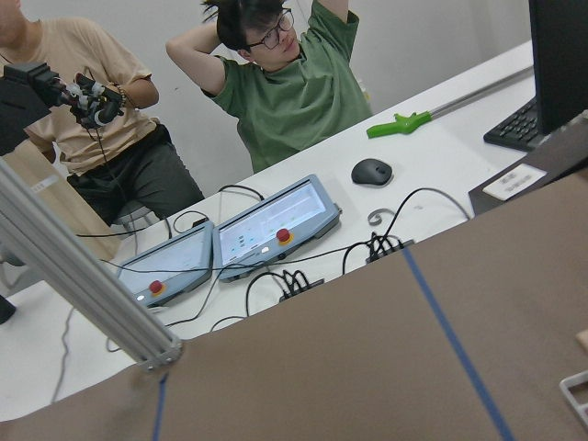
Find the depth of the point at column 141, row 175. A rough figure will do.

153 cm.

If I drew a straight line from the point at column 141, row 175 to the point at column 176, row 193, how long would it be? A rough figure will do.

17 cm.

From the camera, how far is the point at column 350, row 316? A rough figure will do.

56 cm.

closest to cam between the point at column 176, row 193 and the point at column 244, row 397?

The point at column 244, row 397.

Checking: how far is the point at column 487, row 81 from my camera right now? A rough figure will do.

109 cm.

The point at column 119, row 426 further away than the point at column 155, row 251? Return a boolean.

False

